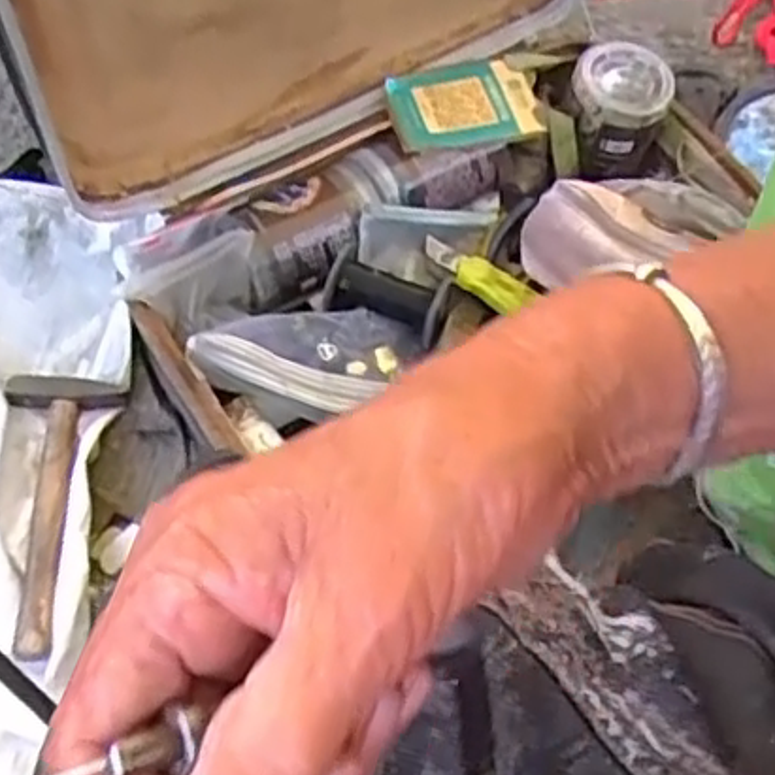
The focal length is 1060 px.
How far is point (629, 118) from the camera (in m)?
0.872
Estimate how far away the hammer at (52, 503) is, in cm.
79.6
